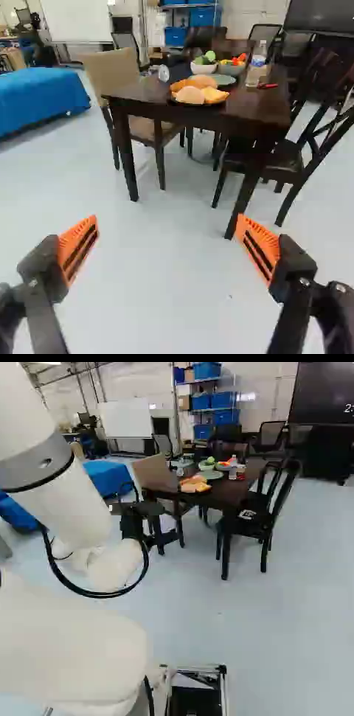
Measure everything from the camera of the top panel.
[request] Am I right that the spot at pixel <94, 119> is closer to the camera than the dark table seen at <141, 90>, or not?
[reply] no
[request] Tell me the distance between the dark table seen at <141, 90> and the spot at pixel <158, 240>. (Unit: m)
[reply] ~0.784 metres
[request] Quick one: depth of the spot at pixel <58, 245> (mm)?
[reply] ~106 millimetres
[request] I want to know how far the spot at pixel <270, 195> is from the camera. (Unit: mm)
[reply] ~1270 millimetres
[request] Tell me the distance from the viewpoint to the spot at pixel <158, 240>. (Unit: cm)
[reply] ~98.9 centimetres
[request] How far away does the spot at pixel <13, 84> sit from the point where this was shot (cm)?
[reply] ~165.5 centimetres
